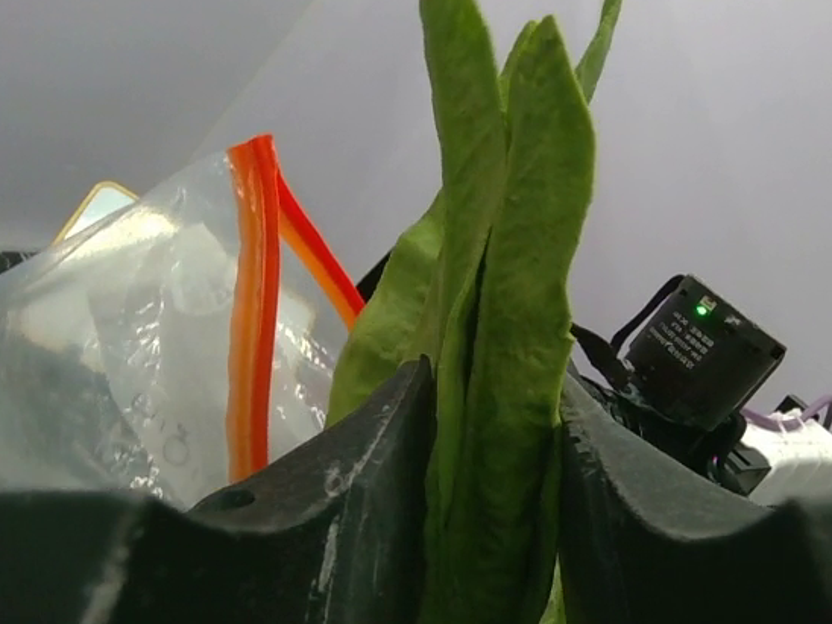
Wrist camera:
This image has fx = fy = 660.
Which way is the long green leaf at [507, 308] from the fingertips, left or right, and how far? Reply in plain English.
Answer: With respect to the gripper tips, the lateral displacement of the long green leaf at [507, 308] is 0.2 in to the right.
